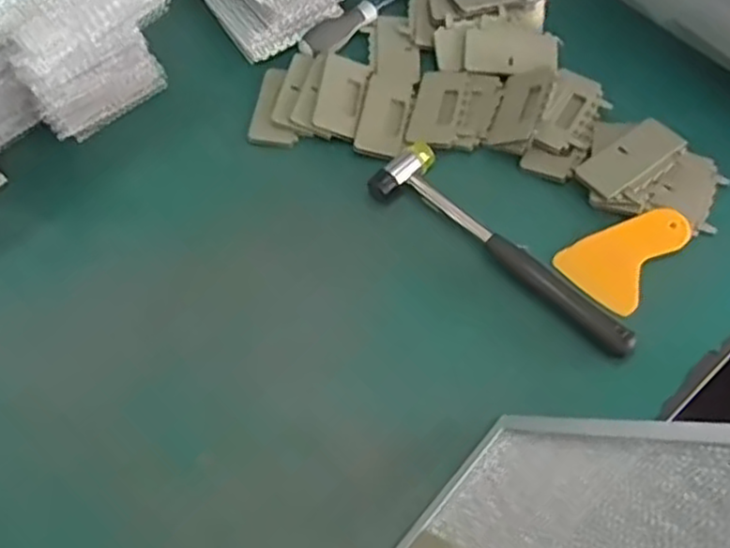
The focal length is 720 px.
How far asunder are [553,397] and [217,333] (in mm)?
263

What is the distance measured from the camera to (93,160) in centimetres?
63.8

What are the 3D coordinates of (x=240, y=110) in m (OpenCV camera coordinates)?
(-0.115, -0.152, 0.667)

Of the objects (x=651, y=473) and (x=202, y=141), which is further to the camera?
(x=202, y=141)

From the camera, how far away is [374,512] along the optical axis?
516 mm

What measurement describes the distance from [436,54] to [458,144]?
10.8 cm

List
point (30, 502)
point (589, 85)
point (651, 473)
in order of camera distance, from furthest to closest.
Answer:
1. point (589, 85)
2. point (30, 502)
3. point (651, 473)

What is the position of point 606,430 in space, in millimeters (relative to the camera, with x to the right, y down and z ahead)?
(133, 86, 398)

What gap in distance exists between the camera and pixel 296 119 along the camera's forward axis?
63.5 centimetres

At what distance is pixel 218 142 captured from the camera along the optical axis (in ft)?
2.13

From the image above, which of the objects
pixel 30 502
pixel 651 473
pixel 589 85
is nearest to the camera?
pixel 651 473

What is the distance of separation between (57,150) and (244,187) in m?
0.18

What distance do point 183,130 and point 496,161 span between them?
0.28 m

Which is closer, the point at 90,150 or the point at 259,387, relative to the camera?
the point at 259,387

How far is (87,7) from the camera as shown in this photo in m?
0.47

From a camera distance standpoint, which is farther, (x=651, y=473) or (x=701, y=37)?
(x=701, y=37)

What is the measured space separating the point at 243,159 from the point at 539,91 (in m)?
0.27

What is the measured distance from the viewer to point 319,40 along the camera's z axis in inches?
27.14

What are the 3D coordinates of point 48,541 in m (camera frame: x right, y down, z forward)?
(-0.222, 0.187, 0.504)

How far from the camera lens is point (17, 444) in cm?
53.4

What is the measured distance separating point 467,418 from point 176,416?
220mm

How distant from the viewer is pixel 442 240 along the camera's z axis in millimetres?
590

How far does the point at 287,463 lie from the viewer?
21.04 inches
